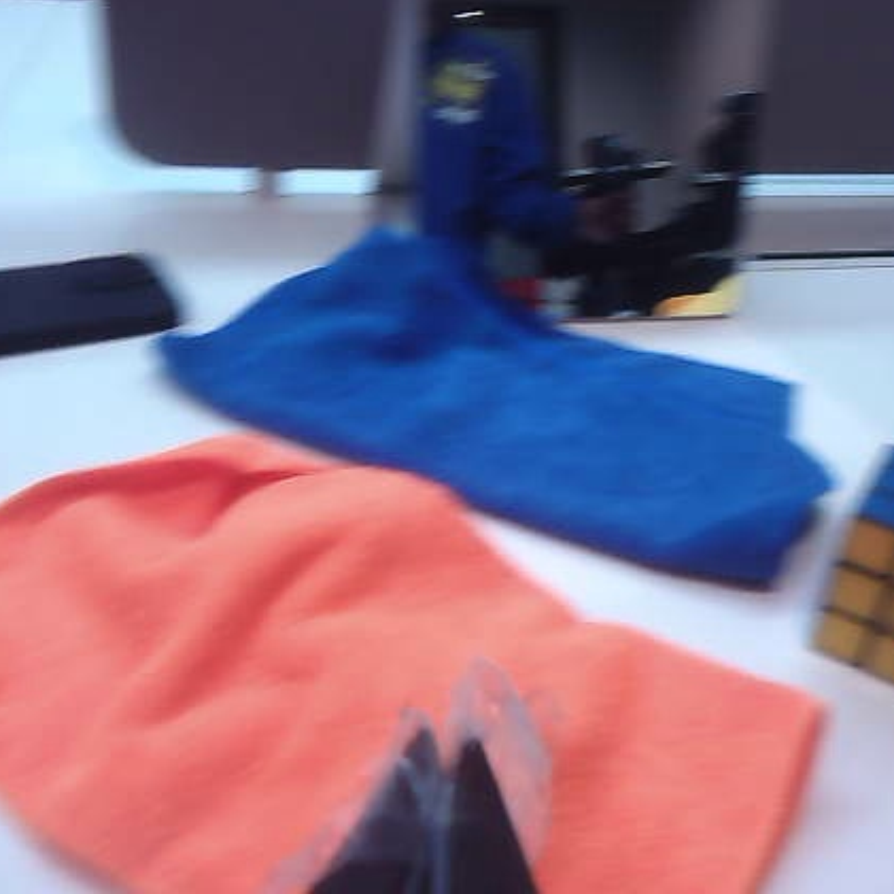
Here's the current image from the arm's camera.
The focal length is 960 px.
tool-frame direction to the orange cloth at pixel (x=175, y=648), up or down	down
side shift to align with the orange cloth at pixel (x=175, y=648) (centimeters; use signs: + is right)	-9.9
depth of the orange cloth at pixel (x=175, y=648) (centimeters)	28.7
